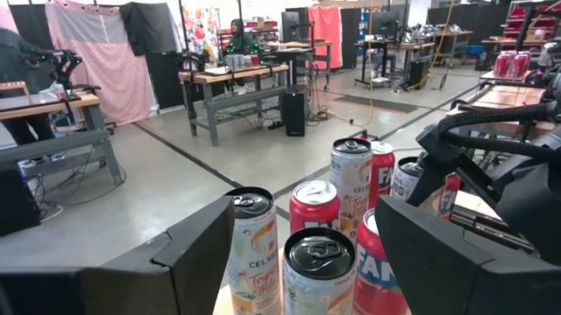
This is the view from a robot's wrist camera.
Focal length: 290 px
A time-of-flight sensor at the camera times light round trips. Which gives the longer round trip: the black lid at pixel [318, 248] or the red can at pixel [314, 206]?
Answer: The red can
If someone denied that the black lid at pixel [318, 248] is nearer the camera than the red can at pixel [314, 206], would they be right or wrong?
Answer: Wrong
